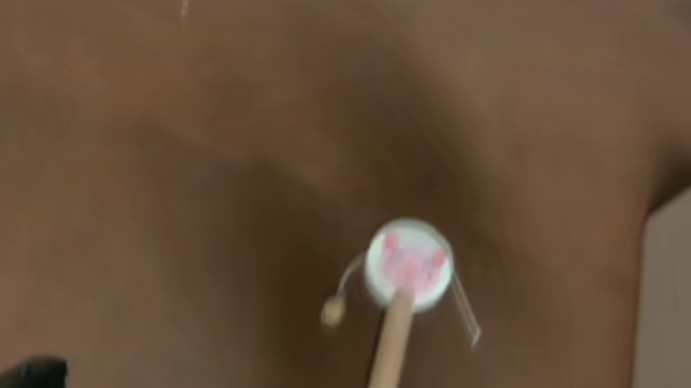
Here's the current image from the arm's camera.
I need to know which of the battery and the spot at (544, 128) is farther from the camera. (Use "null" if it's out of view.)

null

